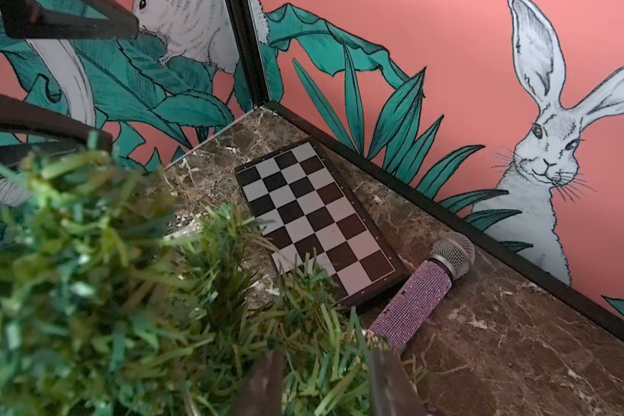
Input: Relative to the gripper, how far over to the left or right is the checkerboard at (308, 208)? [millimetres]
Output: Maybe 20 mm left.
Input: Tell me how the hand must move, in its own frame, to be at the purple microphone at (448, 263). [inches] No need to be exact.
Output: Move the gripper 6 in right, 8 in down and 11 in forward.
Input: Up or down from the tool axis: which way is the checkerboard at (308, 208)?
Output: In the end effector's frame, pointing straight at the checkerboard at (308, 208) requires the gripper to move down.
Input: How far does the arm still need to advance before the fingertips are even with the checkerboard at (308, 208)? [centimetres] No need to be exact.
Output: Estimated 38 cm.
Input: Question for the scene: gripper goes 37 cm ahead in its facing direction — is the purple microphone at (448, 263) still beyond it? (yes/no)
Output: no
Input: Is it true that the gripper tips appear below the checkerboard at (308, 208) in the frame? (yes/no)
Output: Yes.
